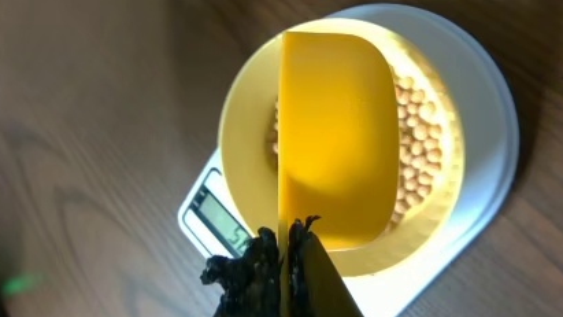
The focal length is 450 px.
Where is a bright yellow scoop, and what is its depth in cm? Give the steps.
Location: (337, 102)
Opposite edges: (338, 34), (338, 249)
Span in pixels = 249 - 34 = 215 px
True span ≈ 5.8 cm
Depth = focal length × true span / span in pixels = 450 × 5.8 / 215 = 12.1 cm
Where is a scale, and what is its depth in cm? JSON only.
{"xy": [382, 291], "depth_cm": 25.2}
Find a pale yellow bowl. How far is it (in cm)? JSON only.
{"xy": [249, 106], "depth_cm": 24.2}
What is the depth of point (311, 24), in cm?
21.1
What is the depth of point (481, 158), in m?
0.216
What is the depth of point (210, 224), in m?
0.318
